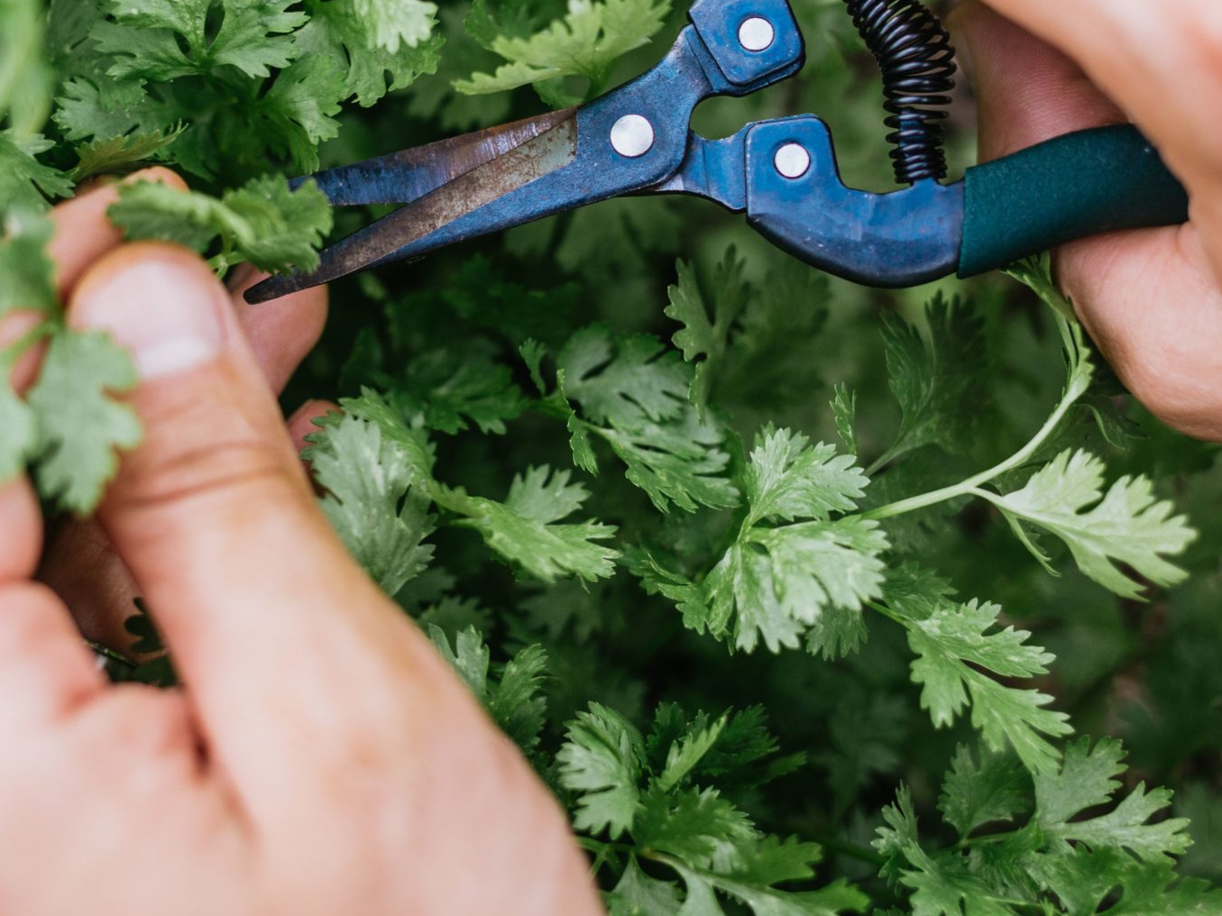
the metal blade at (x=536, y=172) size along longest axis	8.5 centimetres.
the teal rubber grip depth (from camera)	27.0 centimetres.
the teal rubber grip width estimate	1.6 centimetres.
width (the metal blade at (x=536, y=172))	1.3 centimetres.
